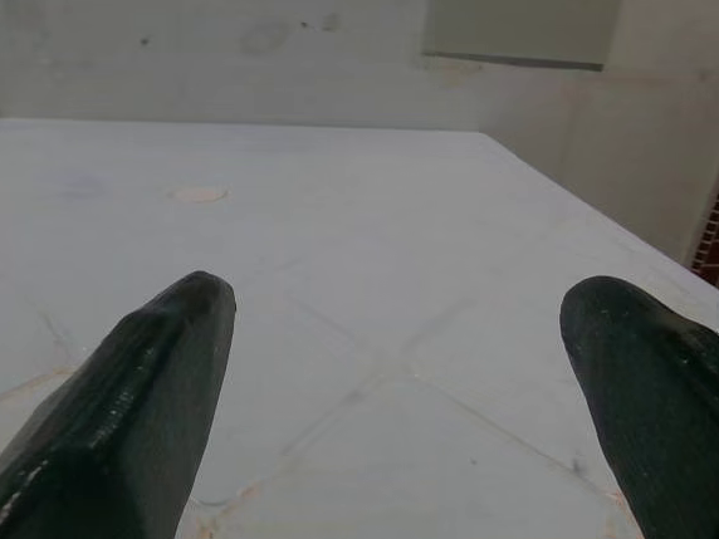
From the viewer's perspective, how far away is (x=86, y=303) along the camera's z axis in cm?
28.2

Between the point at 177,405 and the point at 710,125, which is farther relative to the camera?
the point at 710,125

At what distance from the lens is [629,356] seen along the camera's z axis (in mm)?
81

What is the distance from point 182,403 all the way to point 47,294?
264mm

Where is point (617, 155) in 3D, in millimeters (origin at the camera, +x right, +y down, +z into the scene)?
(462, -205, 914)

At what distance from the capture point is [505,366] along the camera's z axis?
252 millimetres

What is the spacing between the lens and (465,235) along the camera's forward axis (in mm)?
419

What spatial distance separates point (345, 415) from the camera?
0.704 feet

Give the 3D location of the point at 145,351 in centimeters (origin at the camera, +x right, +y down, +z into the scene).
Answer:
(-2.9, 1.1, 6.8)

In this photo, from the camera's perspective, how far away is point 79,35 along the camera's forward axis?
32.28 inches

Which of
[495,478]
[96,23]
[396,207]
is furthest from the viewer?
[96,23]

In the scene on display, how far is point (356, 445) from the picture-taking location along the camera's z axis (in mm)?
200

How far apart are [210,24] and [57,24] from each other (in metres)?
0.245

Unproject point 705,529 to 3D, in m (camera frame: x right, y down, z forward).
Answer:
(0.044, 0.033, 0.066)

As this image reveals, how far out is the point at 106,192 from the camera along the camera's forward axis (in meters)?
0.465

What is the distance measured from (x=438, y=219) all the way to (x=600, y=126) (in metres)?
0.600

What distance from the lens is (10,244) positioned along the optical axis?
35.3 cm

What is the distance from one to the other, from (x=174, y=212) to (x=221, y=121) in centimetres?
50.0

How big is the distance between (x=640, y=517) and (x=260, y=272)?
10.93 inches

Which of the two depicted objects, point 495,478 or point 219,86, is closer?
point 495,478

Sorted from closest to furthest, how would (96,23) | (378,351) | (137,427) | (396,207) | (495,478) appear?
(137,427) → (495,478) → (378,351) → (396,207) → (96,23)

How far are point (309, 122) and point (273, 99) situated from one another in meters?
0.071

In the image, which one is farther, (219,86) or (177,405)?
(219,86)
